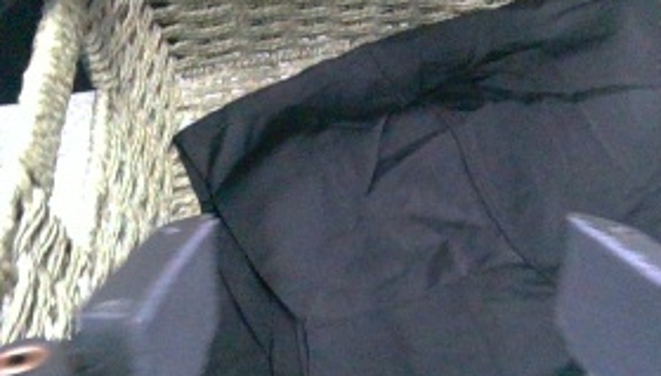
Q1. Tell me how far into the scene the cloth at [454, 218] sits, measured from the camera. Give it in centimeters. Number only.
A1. 22.5

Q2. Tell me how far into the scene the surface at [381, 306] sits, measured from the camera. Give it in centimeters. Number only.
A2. 20.3

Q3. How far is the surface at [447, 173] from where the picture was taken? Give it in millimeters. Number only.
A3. 236

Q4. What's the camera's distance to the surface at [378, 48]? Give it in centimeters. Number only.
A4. 29.9

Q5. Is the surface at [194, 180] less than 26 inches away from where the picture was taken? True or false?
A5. true

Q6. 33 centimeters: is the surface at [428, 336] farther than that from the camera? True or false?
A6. false

